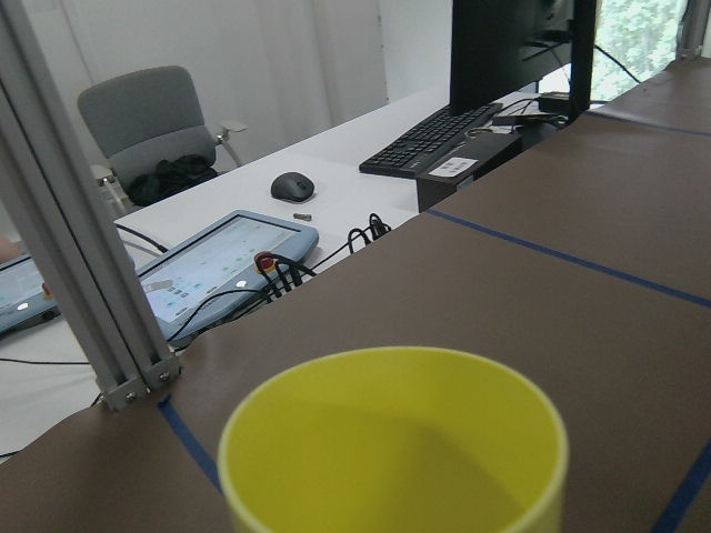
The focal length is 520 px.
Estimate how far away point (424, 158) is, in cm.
105.7
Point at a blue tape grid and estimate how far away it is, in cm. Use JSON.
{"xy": [181, 430], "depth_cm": 43.0}
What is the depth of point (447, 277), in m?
0.554
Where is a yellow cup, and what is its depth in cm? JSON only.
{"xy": [396, 439], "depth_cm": 13.6}
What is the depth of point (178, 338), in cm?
66.7
